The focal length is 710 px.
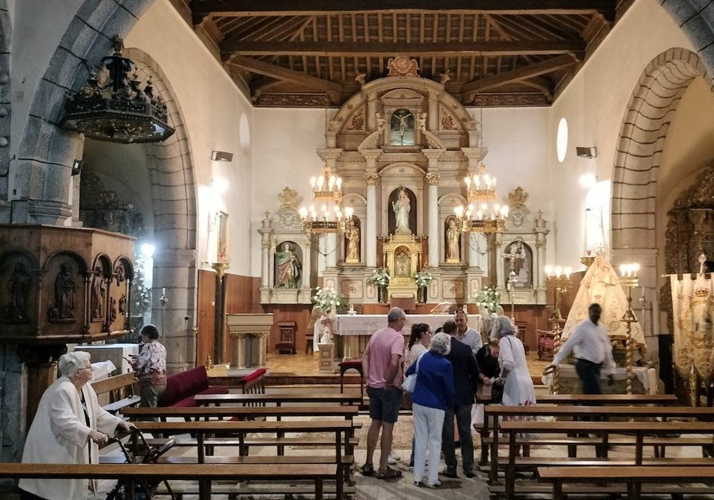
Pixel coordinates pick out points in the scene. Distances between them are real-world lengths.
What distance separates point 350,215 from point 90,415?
40.5 feet

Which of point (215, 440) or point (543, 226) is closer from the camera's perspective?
point (215, 440)

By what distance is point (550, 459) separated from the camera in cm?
588

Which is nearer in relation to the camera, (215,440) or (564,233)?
(215,440)

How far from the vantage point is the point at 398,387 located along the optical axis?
6316mm

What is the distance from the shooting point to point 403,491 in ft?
19.3

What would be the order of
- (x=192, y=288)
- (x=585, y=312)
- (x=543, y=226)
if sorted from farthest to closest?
1. (x=543, y=226)
2. (x=192, y=288)
3. (x=585, y=312)

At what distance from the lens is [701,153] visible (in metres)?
11.2

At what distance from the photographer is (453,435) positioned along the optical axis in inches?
249

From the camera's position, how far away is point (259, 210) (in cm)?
1771

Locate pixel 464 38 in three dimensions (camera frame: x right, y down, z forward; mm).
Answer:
(2438, -4773, 15733)

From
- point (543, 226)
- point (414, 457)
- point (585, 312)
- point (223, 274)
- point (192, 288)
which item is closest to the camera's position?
point (414, 457)

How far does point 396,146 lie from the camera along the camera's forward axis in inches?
696

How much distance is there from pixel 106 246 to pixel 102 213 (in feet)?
24.6

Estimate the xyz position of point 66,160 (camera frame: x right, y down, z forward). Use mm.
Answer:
(-2667, -822, 6646)

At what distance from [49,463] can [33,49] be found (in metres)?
3.82

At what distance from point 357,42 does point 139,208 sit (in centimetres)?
565

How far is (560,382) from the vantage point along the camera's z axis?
9.20m

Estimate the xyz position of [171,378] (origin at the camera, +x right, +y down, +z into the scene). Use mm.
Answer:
(-1974, 1367, 7738)

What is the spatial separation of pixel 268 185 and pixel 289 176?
56 centimetres

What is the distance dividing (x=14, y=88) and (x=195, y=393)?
3.83 m

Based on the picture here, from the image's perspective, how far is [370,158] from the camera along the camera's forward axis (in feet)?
57.3

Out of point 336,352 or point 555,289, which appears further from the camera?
point 555,289
